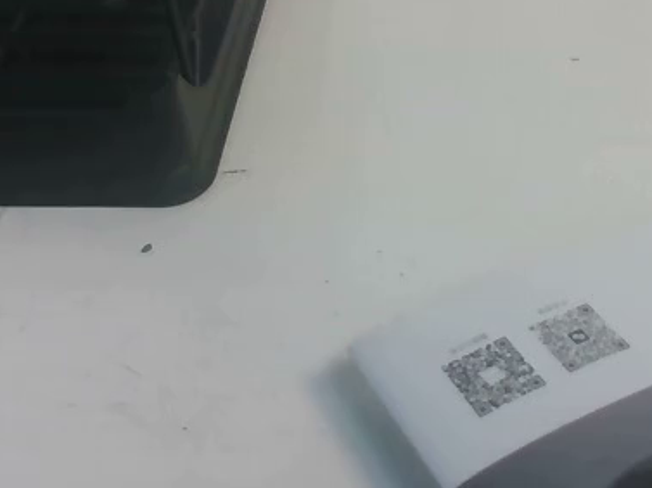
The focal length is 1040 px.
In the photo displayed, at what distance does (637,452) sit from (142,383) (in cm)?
13.7

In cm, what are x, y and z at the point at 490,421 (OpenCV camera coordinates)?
(4.2, 4.6, 26.8)

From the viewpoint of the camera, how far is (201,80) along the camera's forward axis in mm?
375

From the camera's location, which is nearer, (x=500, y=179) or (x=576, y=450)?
(x=576, y=450)

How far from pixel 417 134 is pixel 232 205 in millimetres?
74

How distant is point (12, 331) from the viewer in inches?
12.66

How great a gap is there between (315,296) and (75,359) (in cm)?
7.3

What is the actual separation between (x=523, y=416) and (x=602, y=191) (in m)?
0.109

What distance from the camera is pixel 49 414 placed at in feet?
0.968

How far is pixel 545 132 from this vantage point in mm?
375

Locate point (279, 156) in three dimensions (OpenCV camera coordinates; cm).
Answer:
(-1.7, -3.2, 37.8)

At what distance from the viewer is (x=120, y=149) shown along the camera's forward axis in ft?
1.116

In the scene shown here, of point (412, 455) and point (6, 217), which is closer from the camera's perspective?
point (412, 455)

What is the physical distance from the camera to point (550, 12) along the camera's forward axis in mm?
440

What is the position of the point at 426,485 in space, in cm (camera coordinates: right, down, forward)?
(2.6, 6.1, 26.5)

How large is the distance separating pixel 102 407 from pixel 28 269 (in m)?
0.070

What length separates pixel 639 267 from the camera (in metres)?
0.311

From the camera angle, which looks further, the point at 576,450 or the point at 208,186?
the point at 208,186

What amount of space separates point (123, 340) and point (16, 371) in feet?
0.103

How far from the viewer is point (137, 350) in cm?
31.1

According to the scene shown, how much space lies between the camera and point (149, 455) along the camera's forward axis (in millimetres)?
280
